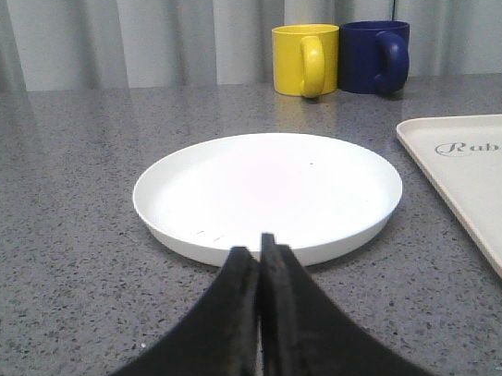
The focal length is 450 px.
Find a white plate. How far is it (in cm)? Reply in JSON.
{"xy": [268, 192], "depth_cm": 34.4}
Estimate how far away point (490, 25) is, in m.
0.64
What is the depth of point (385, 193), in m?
0.32
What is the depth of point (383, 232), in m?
0.29
